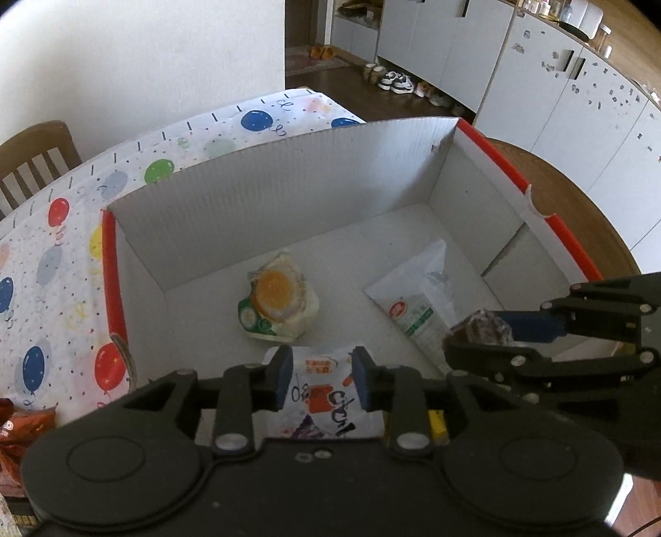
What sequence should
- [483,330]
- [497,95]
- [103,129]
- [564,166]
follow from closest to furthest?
1. [483,330]
2. [103,129]
3. [564,166]
4. [497,95]

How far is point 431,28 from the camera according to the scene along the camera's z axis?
1371mm

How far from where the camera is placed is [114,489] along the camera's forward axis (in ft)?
0.123

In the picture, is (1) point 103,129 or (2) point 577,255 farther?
(1) point 103,129

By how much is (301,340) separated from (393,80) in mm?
2238

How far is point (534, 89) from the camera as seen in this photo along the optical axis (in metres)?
1.093

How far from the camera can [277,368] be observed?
0.373ft

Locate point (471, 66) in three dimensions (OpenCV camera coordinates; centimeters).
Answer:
(87.2, -127.1, 133.4)

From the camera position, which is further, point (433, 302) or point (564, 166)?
point (564, 166)

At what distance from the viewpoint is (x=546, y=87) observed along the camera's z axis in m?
1.025

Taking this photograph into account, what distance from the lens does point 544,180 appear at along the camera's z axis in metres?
0.344

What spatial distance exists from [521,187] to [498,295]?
0.339ft

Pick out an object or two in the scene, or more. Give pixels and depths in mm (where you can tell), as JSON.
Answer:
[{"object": "small dark wrapped snack", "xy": [488, 328], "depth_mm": 150}, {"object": "white pouch", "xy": [421, 298], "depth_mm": 214}, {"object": "balloon-print tablecloth", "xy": [54, 256]}, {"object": "orange snack bag", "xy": [20, 430]}]

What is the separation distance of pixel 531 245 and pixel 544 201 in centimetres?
25.0

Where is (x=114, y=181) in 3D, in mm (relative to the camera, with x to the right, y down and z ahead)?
(-258, -122, 300)

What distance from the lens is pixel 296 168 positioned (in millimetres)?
200

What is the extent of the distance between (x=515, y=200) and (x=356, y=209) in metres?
0.136

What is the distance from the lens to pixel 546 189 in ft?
1.140
